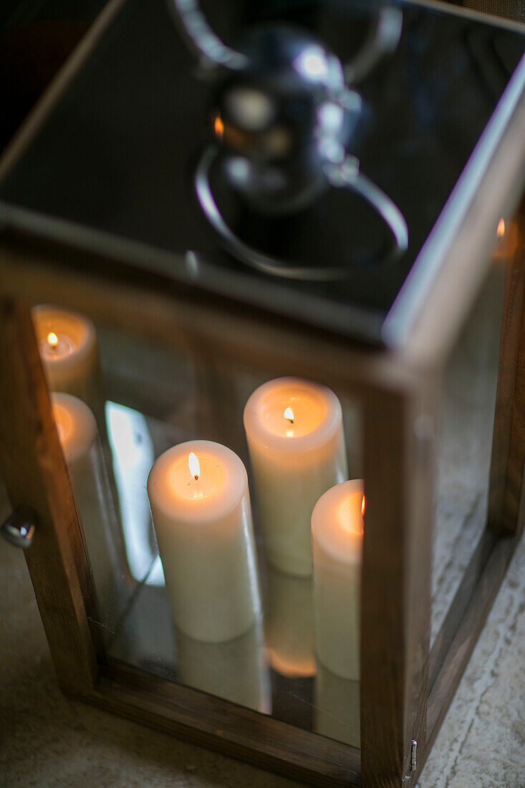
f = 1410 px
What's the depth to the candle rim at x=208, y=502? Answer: The camera's distance to the candle rim at x=208, y=502 comes out to 38.2 inches.
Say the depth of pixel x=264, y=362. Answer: The depth of pixel x=264, y=362 is 29.9 inches.
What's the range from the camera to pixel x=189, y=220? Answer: The photo places pixel x=189, y=220 at a depth of 30.8 inches.
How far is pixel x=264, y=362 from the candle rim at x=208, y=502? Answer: Pixel x=264, y=362 and the candle rim at x=208, y=502 sit about 9.2 inches from each other.
